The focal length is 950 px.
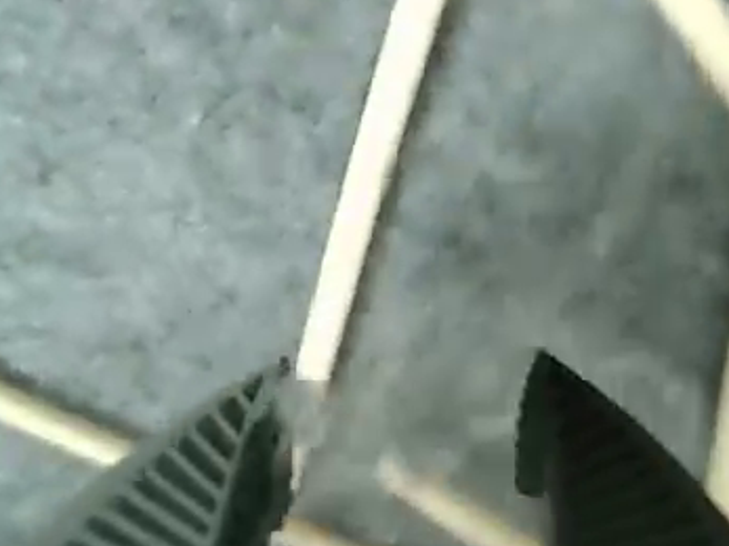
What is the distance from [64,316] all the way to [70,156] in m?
0.03

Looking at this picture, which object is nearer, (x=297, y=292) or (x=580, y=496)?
(x=580, y=496)

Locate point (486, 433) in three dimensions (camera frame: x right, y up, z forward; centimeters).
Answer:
(2.2, -2.9, 17.0)

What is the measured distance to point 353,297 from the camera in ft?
0.51

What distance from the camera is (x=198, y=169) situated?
0.14 meters

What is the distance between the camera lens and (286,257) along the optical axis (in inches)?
6.03

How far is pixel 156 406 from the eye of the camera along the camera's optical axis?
0.574 ft

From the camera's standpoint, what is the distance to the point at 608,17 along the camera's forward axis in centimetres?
12.6

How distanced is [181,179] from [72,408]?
0.06 m

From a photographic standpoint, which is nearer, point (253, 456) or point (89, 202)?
point (253, 456)

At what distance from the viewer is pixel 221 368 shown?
0.17 m

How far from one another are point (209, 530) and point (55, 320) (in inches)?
3.13

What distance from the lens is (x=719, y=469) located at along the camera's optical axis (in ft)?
0.53

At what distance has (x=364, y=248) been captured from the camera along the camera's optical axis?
0.15 m

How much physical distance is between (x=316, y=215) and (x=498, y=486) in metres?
0.07

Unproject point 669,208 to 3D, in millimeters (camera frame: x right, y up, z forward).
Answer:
(45, 10, 141)

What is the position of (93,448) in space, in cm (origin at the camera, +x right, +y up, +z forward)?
(-5.1, -3.3, 17.8)

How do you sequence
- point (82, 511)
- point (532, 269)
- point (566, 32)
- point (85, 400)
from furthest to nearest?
point (85, 400), point (532, 269), point (566, 32), point (82, 511)

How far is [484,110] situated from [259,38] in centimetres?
3.4

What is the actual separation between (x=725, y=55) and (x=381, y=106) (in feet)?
0.15

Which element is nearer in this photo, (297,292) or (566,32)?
(566,32)

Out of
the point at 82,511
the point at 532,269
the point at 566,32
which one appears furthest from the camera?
the point at 532,269

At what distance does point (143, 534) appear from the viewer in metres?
0.10
